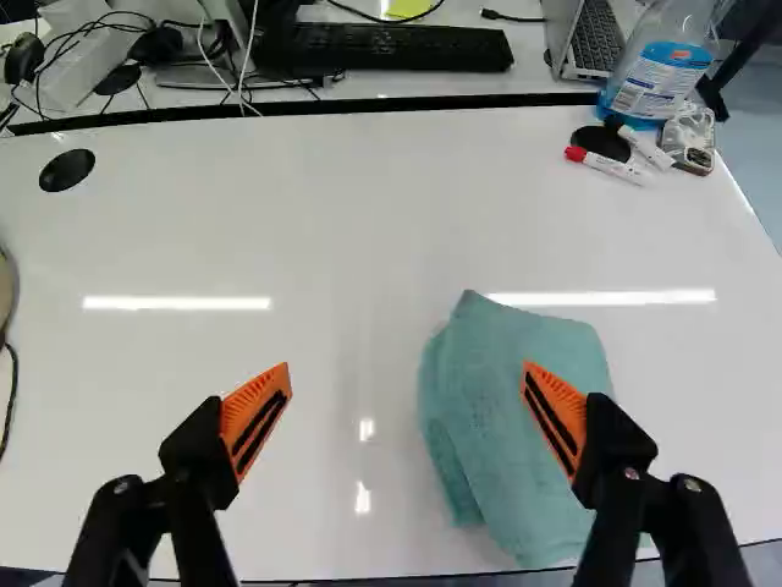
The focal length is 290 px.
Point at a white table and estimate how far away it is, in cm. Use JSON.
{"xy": [331, 234], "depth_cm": 38.0}
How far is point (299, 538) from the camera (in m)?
0.254
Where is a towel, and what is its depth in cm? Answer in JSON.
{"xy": [489, 404], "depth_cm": 26.5}
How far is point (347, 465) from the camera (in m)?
0.276
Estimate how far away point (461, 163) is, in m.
0.425
